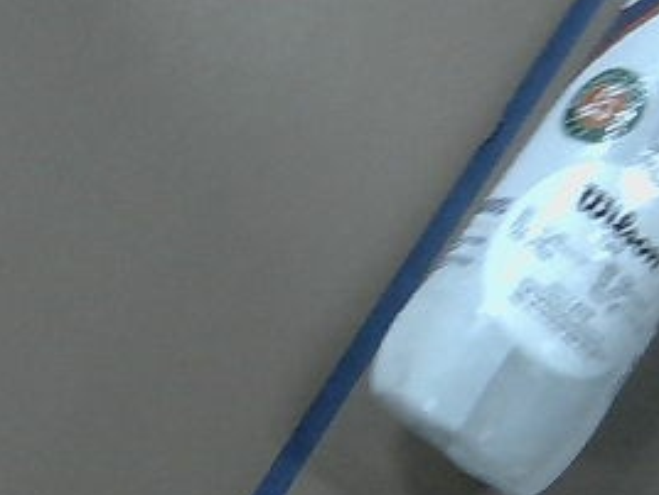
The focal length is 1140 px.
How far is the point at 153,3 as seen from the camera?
1.482 ft

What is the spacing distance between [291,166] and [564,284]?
121 mm

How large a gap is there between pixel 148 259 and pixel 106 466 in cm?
7.6

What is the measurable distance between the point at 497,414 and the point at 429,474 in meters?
0.053

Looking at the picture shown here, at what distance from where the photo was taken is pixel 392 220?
0.423m

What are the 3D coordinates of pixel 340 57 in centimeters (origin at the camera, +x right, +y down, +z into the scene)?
(0.4, -7.3, 44.0)

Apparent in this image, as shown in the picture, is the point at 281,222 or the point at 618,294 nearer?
the point at 618,294

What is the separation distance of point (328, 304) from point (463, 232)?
0.184 ft

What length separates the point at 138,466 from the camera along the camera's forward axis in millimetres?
410

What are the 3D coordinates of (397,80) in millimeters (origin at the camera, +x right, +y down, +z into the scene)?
(26, -64, 436)

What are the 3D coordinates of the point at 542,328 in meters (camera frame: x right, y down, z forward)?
(0.066, 0.025, 0.359)

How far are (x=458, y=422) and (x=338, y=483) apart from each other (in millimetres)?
63

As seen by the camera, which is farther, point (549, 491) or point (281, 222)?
point (281, 222)

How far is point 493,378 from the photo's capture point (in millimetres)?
359

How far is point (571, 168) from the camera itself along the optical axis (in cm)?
37.2

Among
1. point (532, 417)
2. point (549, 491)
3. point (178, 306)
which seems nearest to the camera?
point (532, 417)

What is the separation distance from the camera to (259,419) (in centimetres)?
41.1

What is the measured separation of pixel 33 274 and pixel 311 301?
0.106 metres

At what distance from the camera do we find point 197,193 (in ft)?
1.417

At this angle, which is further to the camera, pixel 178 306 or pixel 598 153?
pixel 178 306

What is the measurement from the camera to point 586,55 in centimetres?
43.2

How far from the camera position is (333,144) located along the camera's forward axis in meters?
0.432

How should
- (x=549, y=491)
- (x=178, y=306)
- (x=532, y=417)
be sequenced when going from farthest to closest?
(x=178, y=306) → (x=549, y=491) → (x=532, y=417)
